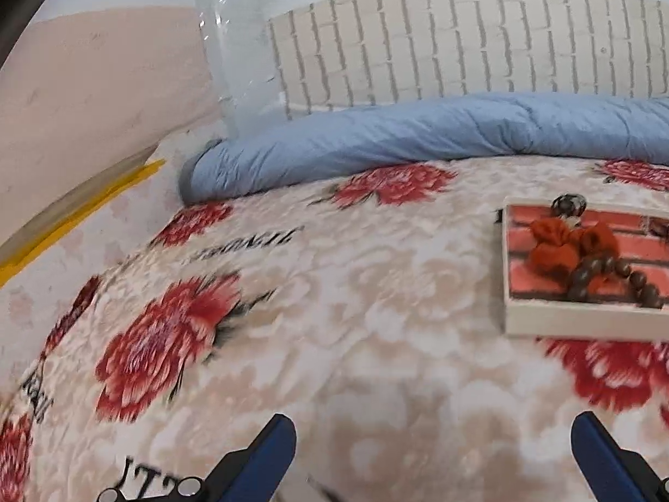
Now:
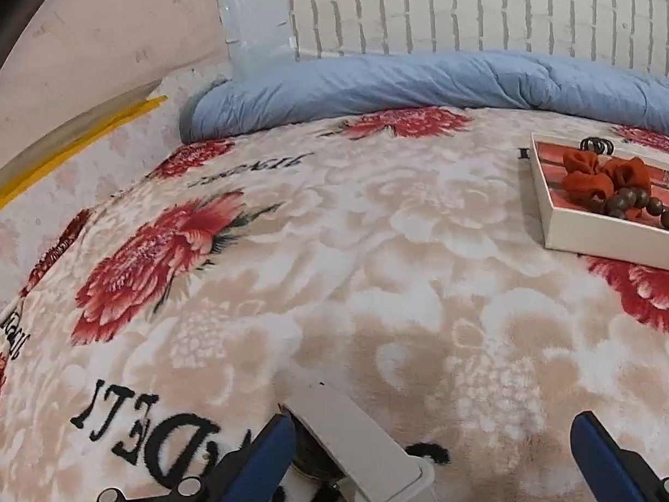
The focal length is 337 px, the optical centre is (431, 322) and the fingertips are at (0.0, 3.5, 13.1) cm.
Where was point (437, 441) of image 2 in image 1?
out of view
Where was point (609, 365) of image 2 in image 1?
[552, 452]
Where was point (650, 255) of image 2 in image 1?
[610, 330]
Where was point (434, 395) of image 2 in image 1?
[396, 485]
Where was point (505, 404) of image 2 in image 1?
[452, 493]
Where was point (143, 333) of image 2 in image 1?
[162, 420]
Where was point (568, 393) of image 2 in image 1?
[509, 482]
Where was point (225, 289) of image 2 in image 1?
[228, 385]
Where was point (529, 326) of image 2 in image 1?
[481, 421]
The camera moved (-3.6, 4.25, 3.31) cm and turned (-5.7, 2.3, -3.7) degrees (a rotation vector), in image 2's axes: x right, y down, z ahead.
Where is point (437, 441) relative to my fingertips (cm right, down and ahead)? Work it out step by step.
In image 1: out of view, so can't triangulate
Depth by eye ≈ 14.3 cm
Right of the camera ≈ 0.3 cm
Down from the camera ≈ 5.3 cm
Offset = (right, down, depth) - fingertips = (0.3, 5.3, 14.3) - (0.0, 3.5, 13.1) = (0.3, 1.8, 1.2) cm
Between the fingers? no
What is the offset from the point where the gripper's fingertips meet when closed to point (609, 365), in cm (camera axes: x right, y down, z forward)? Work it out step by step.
In image 1: (552, 452)
Lens distortion: too large to triangulate
Depth by eye ≈ 16.6 cm
Right of the camera ≈ 9.8 cm
Down from the camera ≈ 2.4 cm
Offset = (right, down, depth) - fingertips = (9.8, 2.4, 16.6) - (0.0, 3.5, 13.1) = (9.8, -1.1, 3.5) cm
Between the fingers? no
